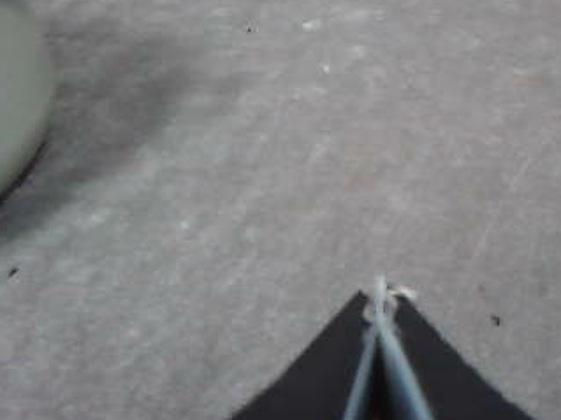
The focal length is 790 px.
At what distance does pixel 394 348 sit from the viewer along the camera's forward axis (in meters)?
0.107

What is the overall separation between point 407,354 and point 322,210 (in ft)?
0.816

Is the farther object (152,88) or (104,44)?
(104,44)

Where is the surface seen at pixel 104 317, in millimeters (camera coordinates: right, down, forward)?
(-65, 40, 316)

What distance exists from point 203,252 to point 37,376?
0.078 m

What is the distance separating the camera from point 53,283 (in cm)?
33.5

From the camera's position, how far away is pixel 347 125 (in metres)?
0.406

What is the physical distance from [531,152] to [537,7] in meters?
0.174

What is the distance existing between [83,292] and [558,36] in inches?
12.24

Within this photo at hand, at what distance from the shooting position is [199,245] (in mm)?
343

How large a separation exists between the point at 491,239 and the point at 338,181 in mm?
80

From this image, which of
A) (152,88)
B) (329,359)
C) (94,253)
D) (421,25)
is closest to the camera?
(329,359)

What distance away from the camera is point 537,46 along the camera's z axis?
45.4 cm

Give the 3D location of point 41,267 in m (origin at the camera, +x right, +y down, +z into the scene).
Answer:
(-0.097, 0.023, 0.344)

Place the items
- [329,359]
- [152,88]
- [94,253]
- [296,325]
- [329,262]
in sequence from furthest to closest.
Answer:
[152,88] > [94,253] > [329,262] > [296,325] > [329,359]

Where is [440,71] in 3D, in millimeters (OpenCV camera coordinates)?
(91, -80, 443)

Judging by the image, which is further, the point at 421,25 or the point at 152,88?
the point at 421,25

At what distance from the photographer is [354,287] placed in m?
0.310

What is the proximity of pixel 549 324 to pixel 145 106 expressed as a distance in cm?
25.7

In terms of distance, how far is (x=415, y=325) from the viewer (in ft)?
0.376

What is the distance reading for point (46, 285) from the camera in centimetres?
33.4

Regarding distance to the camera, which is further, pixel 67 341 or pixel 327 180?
pixel 327 180

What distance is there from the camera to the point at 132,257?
1.123 ft
